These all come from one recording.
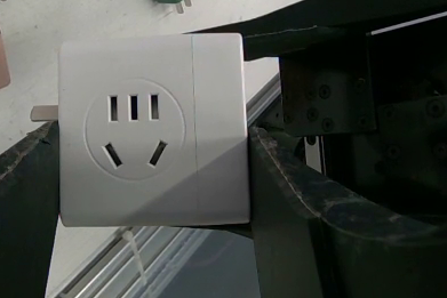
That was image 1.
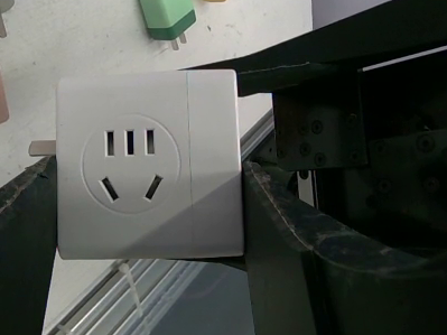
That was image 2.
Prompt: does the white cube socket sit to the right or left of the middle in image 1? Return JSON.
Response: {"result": "left"}

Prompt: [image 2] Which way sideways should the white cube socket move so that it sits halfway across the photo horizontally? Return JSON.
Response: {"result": "right"}

